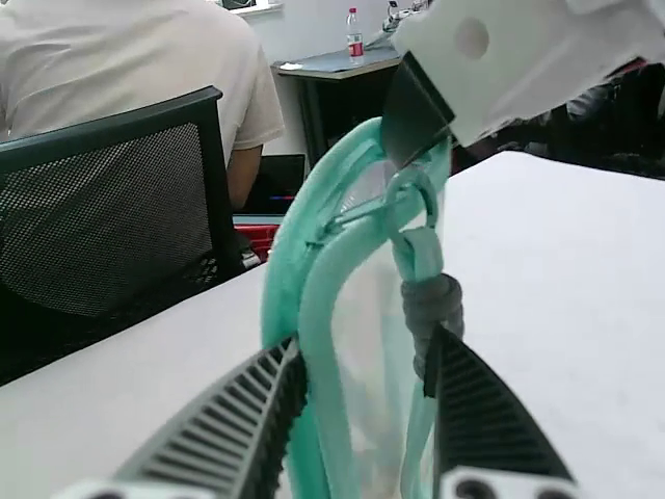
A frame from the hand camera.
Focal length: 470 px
[INFO] the pouch at pixel (x=281, y=280) observed depth: 5.0 in.
[INFO] depth at the grey sleeve at pixel (x=428, y=313): 5.3 in.
[INFO] pixel (x=86, y=322) camera range: 26.6 in.
[INFO] pixel (x=12, y=165) observed depth: 20.2 in.
[INFO] pixel (x=137, y=381) depth from viewpoint: 14.9 in.
[INFO] closest to lens, pixel (x=575, y=111) or pixel (x=53, y=453): Pixel (x=53, y=453).
[INFO] 3D distance between the grey sleeve at pixel (x=428, y=313) and pixel (x=86, y=322): 26.3 in.
